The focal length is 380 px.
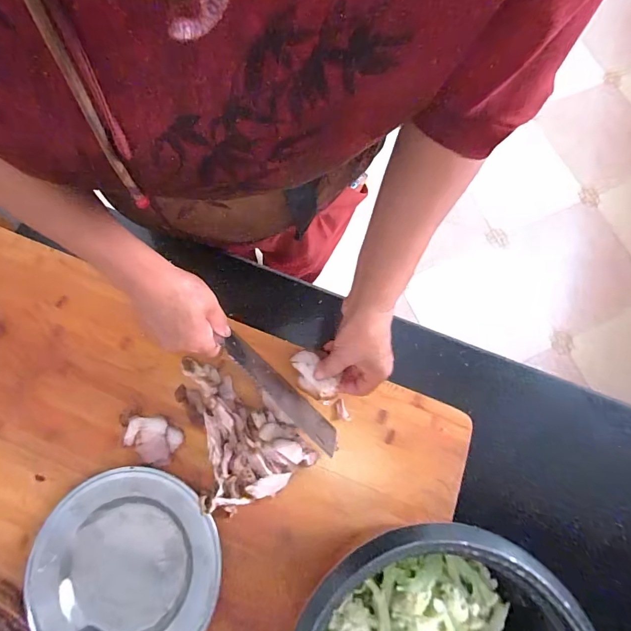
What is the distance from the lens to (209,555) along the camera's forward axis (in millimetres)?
456

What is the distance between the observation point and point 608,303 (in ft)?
5.126

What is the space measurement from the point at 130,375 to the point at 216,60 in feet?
1.394

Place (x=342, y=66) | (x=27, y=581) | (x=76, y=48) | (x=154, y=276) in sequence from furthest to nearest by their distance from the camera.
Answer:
(x=27, y=581) → (x=154, y=276) → (x=342, y=66) → (x=76, y=48)

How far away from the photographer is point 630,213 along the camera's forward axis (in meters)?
1.692

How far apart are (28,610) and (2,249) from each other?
0.440m

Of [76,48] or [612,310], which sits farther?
[612,310]

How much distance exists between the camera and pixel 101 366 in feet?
1.596

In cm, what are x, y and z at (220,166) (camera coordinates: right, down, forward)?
(-5.5, -8.5, 20.7)

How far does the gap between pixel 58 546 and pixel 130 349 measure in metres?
0.233

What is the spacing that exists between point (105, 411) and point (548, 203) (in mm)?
1777

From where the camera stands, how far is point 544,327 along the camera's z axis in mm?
1539

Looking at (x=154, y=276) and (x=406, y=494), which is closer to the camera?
(x=154, y=276)

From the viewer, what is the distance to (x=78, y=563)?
449 millimetres

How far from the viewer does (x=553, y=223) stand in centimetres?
161.6

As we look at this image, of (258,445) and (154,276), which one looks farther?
(258,445)

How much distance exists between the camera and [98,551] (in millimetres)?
456

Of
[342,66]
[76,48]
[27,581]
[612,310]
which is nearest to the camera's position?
[76,48]

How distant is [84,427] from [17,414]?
87mm

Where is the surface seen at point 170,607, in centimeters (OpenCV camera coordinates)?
(-16.8, 33.0, 45.4)

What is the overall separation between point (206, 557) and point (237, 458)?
11.1cm

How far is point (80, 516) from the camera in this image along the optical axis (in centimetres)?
44.8

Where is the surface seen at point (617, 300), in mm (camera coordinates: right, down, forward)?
(1142, -69, 1573)
